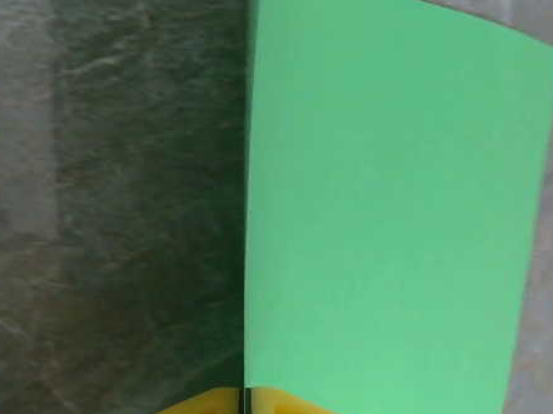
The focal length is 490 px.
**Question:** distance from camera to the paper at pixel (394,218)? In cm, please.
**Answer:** Roughly 14.3 cm from the viewpoint.

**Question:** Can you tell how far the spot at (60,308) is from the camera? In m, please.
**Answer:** Somewhere near 0.083 m.

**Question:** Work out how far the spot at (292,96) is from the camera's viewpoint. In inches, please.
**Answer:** About 4.3 in.

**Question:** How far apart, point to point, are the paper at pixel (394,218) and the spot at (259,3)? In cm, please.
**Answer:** 7.2 cm or so.

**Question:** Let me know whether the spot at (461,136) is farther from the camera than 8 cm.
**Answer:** yes

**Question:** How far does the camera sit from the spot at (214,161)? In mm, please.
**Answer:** 100 mm from the camera.

